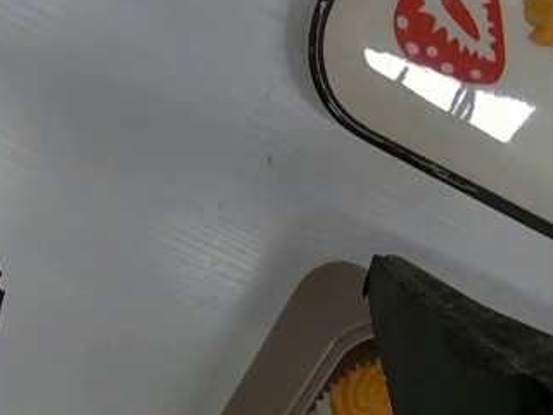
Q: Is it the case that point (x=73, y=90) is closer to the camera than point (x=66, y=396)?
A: Yes.
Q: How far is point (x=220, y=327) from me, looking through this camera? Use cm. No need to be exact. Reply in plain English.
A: Somewhere near 33 centimeters.
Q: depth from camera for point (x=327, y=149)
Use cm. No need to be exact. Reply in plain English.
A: Looks like 30 centimeters.
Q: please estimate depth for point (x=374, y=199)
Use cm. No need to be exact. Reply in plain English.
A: Looks like 32 centimeters.
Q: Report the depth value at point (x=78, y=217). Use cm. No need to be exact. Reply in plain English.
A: Looks like 29 centimeters.
